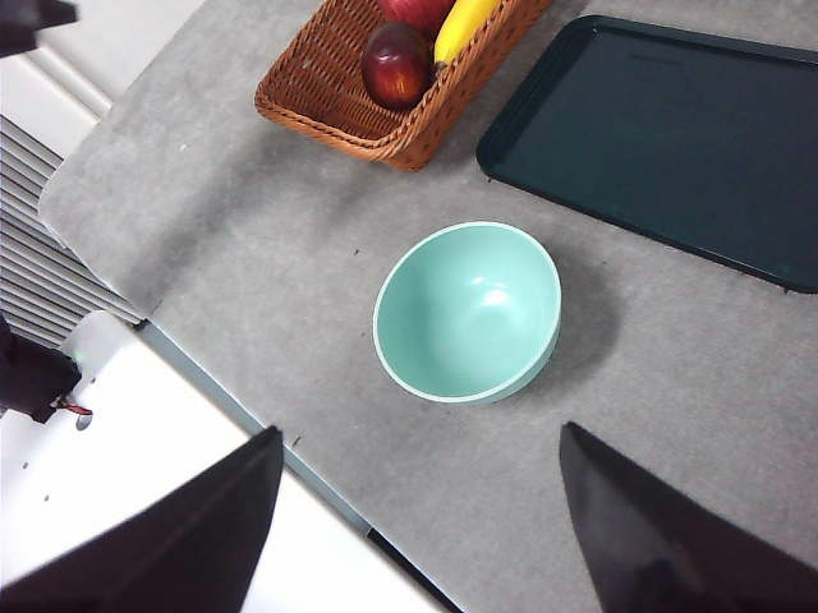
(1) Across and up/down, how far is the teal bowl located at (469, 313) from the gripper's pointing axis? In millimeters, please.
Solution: right: 35, then down: 77
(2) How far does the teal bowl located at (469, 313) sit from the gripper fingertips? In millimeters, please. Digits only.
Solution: 276
